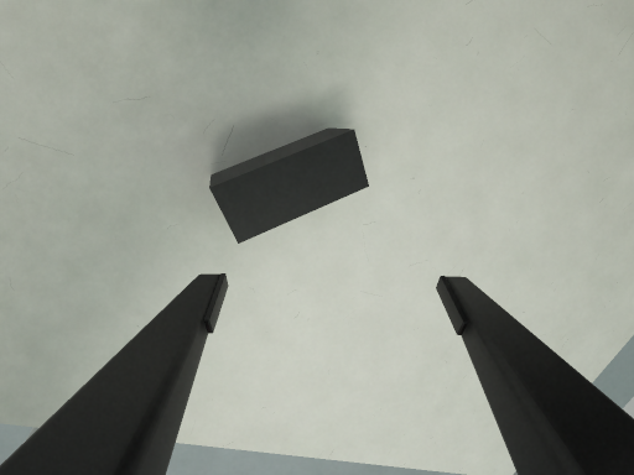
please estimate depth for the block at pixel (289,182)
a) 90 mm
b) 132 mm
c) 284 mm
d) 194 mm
d)
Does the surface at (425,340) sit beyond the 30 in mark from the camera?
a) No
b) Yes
a)
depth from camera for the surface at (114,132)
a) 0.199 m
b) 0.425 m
a)
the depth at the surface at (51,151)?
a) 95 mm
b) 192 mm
b)
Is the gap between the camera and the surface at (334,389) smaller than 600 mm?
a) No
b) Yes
b)
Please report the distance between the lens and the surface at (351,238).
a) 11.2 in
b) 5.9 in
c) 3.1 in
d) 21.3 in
a)
